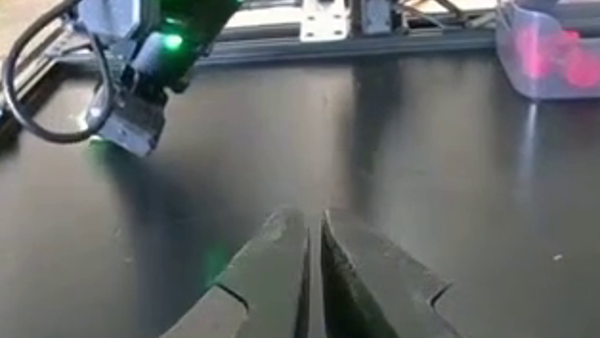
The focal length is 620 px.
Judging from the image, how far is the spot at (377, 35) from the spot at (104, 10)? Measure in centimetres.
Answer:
about 34.1 centimetres
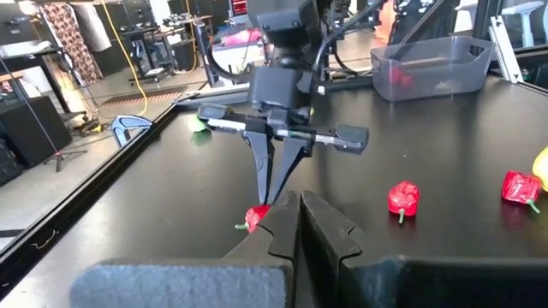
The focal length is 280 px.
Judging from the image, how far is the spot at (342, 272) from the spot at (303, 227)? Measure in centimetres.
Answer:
about 3.0 centimetres
